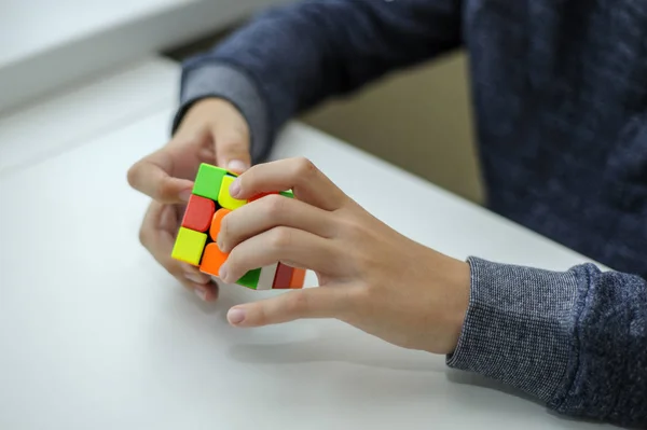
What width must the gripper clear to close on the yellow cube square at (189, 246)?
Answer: 0.019m
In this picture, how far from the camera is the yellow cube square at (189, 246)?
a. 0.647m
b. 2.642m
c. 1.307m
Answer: a
